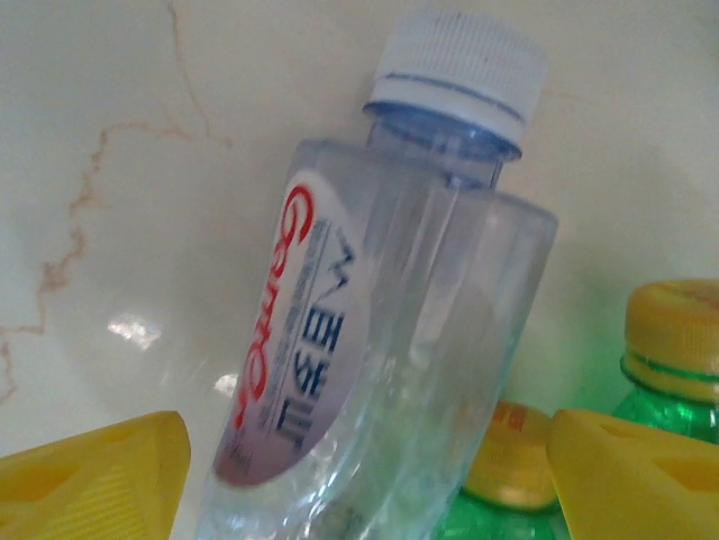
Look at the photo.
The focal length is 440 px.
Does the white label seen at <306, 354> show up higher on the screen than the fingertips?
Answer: Yes
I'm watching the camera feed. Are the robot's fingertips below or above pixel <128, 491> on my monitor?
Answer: Above
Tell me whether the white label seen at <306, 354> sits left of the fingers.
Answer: Yes
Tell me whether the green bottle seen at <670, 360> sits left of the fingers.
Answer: No
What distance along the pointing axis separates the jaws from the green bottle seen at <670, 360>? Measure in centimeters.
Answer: 1.0 centimeters
